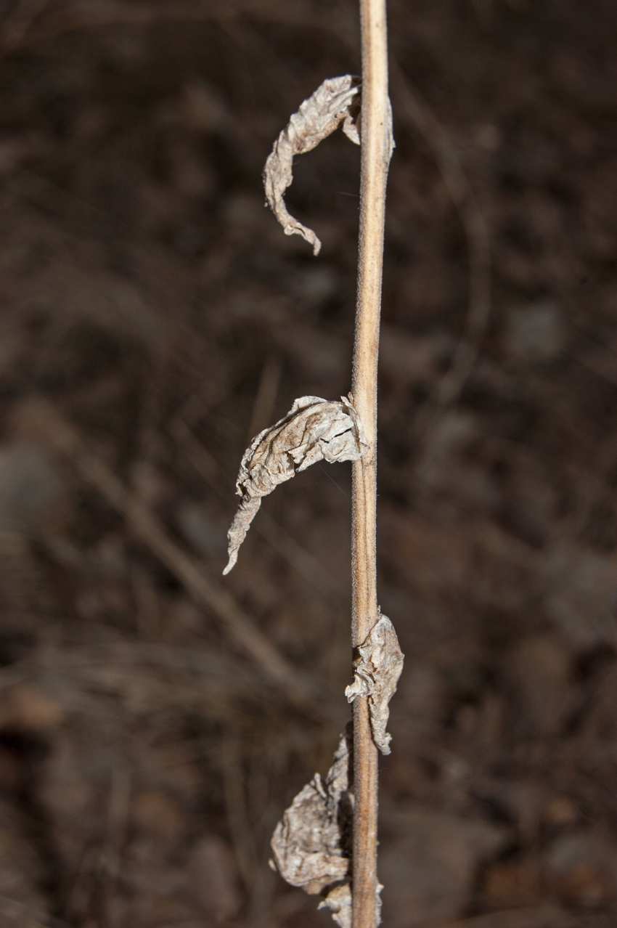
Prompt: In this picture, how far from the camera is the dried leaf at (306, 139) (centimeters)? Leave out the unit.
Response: 20.1

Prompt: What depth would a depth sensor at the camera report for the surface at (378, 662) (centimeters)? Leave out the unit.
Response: 20.1

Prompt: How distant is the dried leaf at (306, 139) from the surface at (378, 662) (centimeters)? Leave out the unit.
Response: 10.7

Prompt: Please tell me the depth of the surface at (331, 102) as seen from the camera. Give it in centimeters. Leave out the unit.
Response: 20.0

